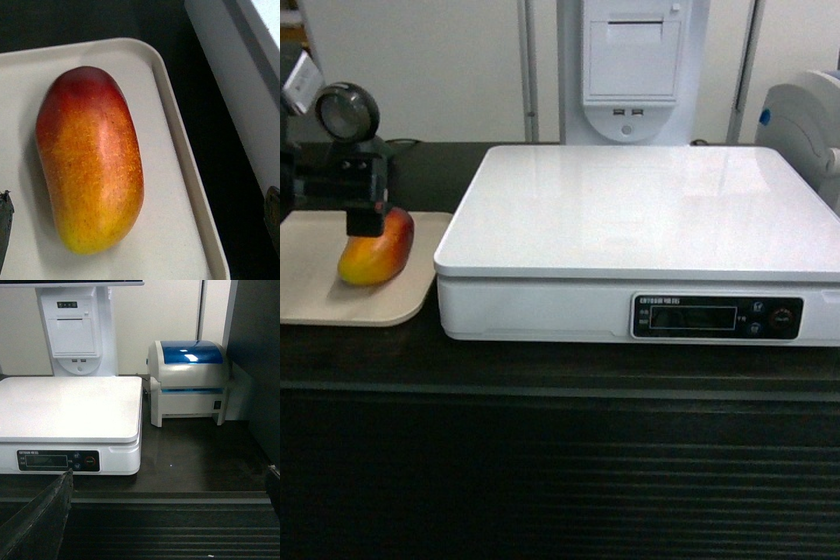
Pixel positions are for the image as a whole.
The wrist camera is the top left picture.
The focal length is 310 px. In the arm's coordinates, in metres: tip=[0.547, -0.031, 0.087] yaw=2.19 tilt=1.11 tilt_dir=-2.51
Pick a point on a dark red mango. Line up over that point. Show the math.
Dark red mango: pixel (90, 159)
Going straight down, the gripper lands at: (131, 262)
Error right in the image ≈ -0.020 m
Error up in the image ≈ 0.041 m
Image right, in the arm's axes = (cos(yaw), sin(yaw)) = (cos(2.19), sin(2.19)) = (-0.580, 0.814)
Image up, in the arm's axes = (-sin(yaw), cos(yaw)) = (-0.814, -0.580)
Move = error right · image right + error up · image up = -0.020 · (-0.580, 0.814) + 0.041 · (-0.814, -0.580) = (-0.022, -0.040) m
Goal = tip + move = (0.547, -0.031) + (-0.022, -0.040) = (0.525, -0.071) m
Distance to move = √((-0.022)² + (-0.040)²) = 0.046 m
Already lined up (within 0.02 m)? 0.046 ≥ 0.02, so no
